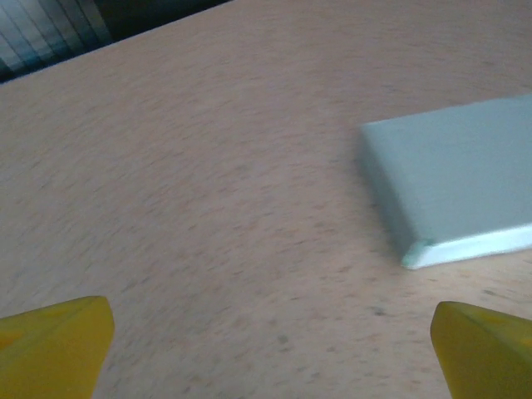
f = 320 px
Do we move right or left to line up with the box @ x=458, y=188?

right

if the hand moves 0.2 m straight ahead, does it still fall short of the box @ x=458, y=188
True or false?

false

